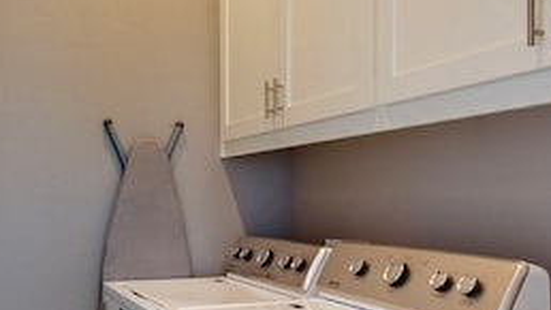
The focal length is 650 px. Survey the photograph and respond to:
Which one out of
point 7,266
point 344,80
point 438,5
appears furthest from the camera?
point 7,266

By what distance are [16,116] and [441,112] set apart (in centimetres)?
157

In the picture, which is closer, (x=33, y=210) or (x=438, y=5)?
(x=438, y=5)

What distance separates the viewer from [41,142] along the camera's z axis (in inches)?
93.0

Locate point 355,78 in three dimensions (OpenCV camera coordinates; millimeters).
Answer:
(198, -195, 1731)

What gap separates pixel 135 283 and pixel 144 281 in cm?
7

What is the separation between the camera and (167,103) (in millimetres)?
2574

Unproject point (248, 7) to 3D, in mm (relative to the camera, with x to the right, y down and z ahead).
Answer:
(-104, -516, 2344)

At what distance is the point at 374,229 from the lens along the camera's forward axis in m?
2.23

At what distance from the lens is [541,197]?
1645 millimetres

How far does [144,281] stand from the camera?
2.37 meters

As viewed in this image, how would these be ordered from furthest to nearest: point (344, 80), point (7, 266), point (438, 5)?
point (7, 266), point (344, 80), point (438, 5)

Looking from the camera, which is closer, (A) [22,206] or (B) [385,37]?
(B) [385,37]

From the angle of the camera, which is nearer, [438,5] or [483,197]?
[438,5]

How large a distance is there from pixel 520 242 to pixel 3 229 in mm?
1709

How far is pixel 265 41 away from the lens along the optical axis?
7.27ft

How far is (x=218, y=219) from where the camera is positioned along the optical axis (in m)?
2.64

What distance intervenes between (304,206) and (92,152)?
34.4 inches

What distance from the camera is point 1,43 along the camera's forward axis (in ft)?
7.64

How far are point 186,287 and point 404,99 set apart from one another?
1.05 metres

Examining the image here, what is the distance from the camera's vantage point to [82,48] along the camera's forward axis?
8.05 ft

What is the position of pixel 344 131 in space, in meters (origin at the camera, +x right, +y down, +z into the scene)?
(0.18, -0.06, 1.81)

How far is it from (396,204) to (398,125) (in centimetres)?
58
